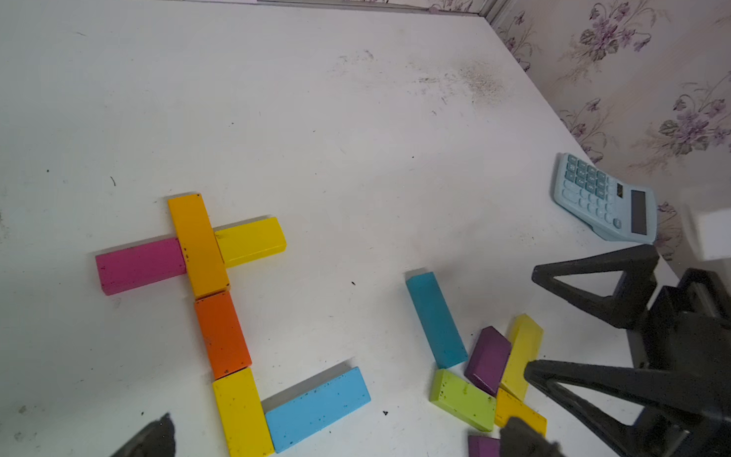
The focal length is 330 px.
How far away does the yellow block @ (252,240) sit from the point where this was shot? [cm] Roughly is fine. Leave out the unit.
30
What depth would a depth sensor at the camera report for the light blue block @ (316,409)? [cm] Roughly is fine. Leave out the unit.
26
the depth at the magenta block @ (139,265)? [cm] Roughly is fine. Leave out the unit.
25
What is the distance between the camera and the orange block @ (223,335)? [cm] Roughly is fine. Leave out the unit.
25
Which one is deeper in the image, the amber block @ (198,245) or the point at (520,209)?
point at (520,209)
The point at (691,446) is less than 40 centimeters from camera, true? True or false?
True.
